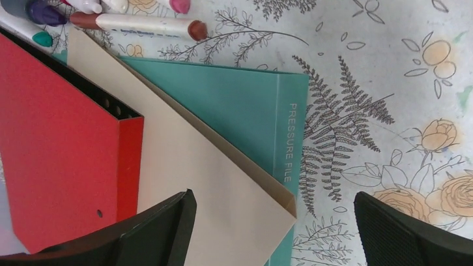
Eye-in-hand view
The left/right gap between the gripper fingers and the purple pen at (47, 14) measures 18.1 centimetres left.
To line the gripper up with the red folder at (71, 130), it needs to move 17.3 centimetres left.
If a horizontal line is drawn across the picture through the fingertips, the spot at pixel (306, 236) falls below it.
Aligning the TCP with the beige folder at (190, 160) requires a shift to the left.
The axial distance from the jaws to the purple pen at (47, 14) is 14.7 centimetres.
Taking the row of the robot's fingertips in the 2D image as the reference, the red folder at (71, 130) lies above it.
